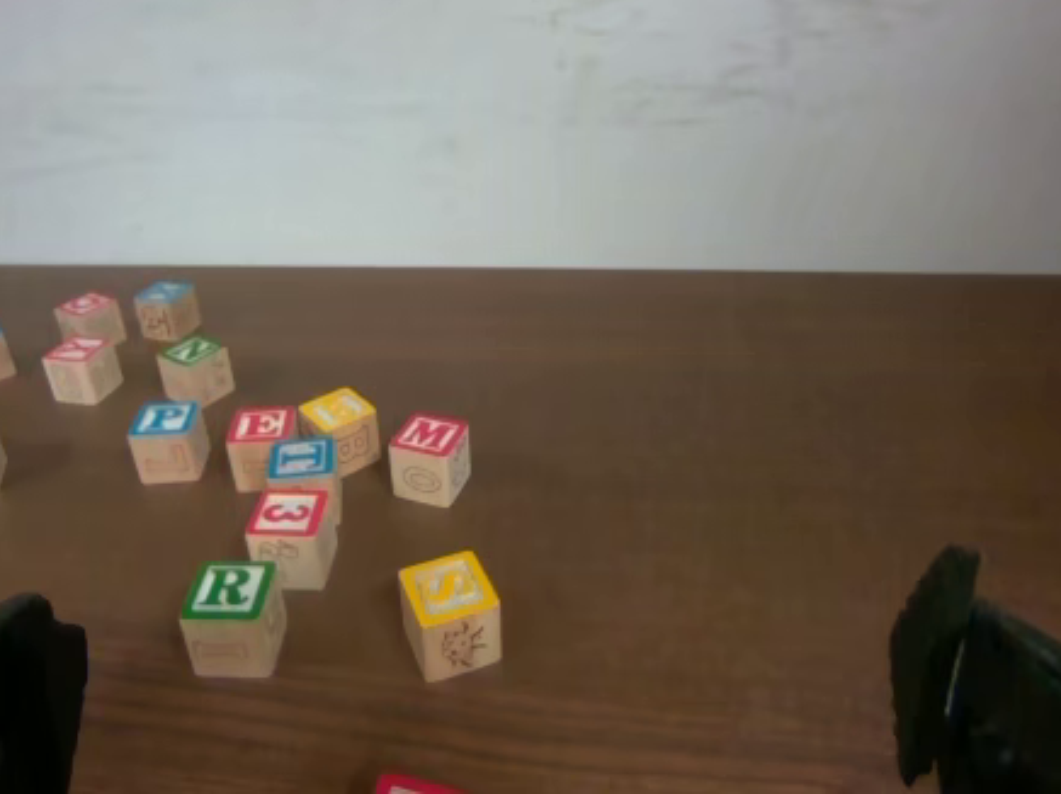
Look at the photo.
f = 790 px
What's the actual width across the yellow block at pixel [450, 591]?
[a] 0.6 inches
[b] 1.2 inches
[b] 1.2 inches

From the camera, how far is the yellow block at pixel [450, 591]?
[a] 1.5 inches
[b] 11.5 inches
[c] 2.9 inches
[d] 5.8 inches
[b] 11.5 inches

